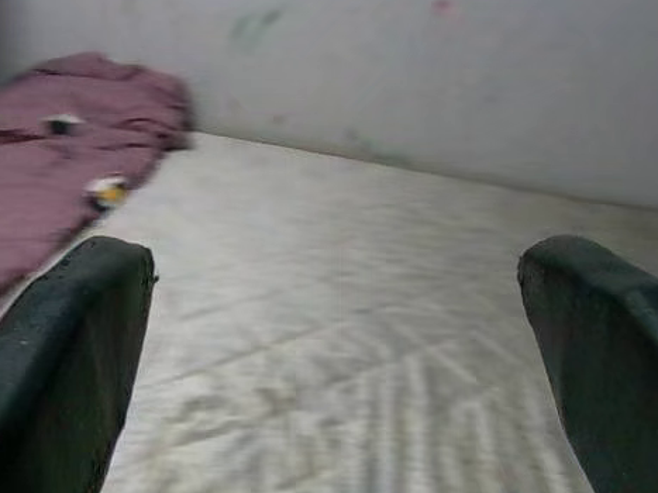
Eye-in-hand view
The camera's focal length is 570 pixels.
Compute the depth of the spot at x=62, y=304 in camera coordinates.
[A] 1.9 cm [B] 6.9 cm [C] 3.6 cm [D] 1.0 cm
B
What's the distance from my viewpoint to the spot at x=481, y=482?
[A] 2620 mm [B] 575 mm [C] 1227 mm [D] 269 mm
B
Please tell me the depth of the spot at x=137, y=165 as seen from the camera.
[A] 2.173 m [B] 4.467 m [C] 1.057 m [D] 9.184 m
C
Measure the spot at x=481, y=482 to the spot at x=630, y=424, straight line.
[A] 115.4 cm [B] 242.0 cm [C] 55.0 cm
C
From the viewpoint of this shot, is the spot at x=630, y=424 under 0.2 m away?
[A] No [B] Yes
B
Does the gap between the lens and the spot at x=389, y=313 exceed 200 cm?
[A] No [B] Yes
A
